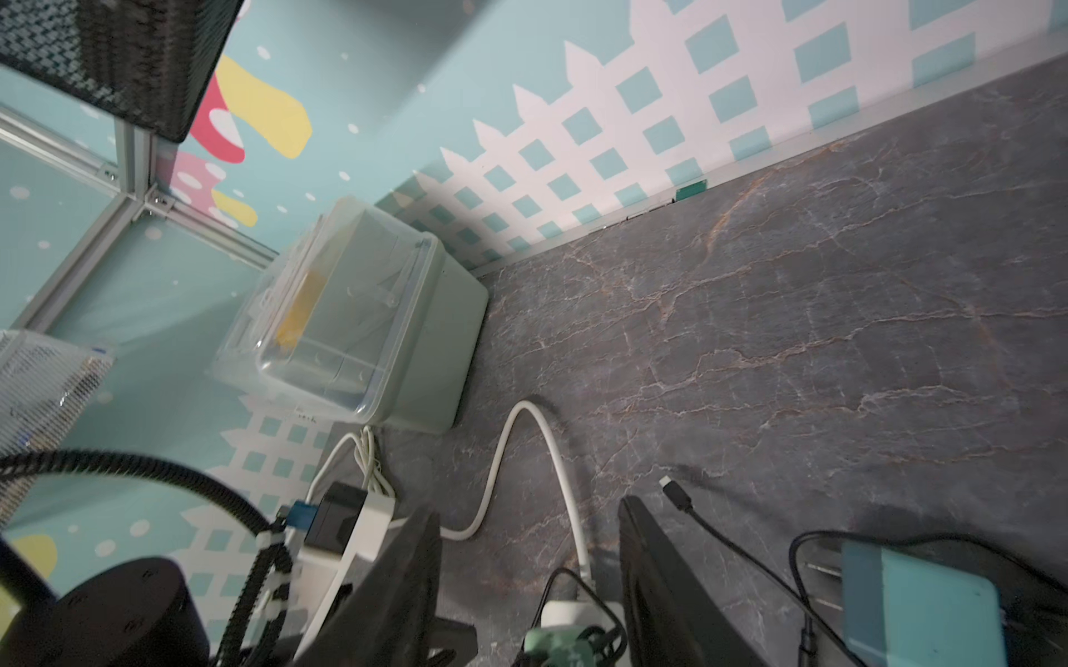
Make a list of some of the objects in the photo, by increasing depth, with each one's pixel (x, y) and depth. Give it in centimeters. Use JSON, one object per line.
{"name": "teal power adapter", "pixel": [900, 610], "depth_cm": 15.7}
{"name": "white power strip", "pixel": [555, 613], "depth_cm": 25.0}
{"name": "black USB cable", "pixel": [673, 491], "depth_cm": 25.4}

